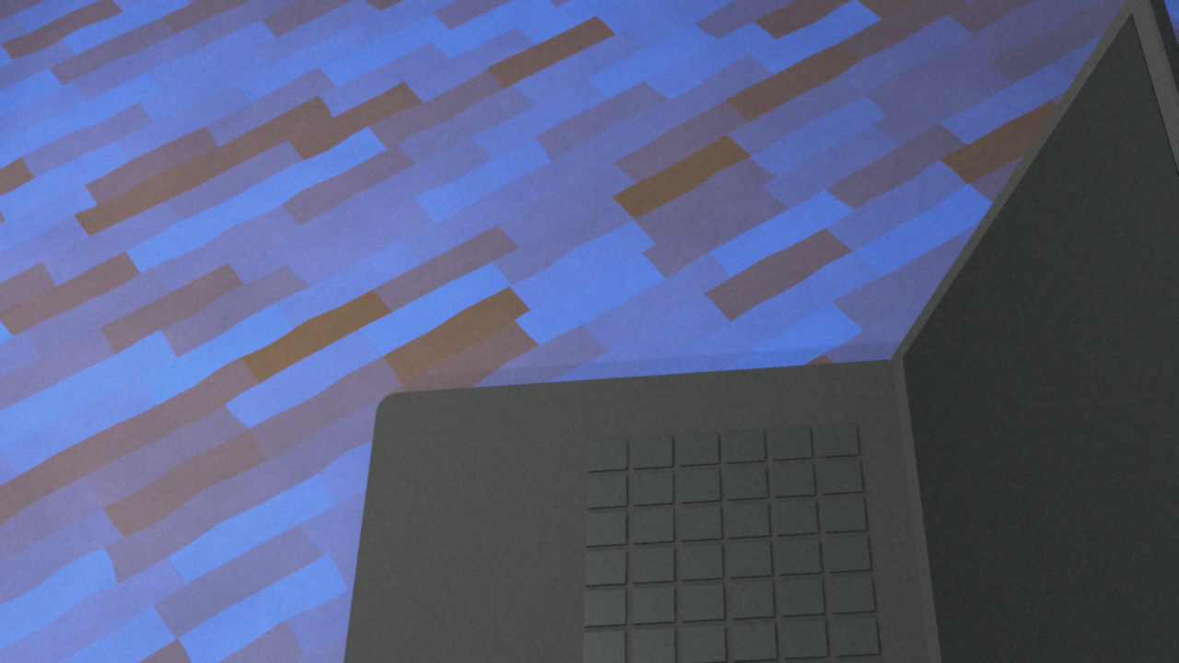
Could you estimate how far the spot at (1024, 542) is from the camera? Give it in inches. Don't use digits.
Twenty-five inches.

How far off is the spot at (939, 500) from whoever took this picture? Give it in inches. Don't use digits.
Twenty-eight inches.

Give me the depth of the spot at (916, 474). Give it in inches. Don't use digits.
Twenty-nine inches.

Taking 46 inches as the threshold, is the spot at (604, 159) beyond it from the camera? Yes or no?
No.

